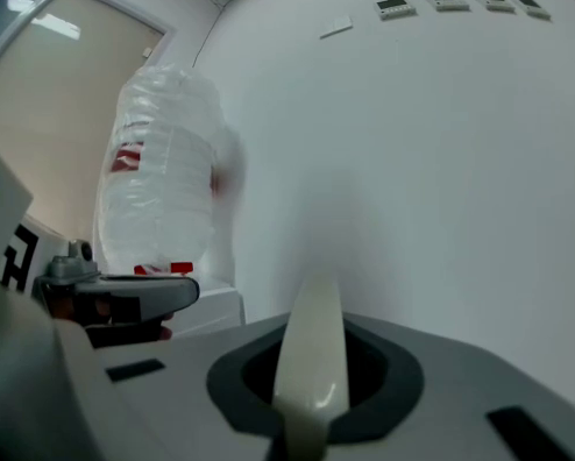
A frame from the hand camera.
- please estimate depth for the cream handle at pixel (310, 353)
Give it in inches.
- 2.2 inches
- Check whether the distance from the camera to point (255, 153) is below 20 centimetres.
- no
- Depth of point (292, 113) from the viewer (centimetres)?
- 31.7 centimetres
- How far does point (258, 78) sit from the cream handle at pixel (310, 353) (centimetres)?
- 58.0 centimetres
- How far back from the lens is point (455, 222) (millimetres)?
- 157 millimetres
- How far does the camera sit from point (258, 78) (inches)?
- 15.5 inches
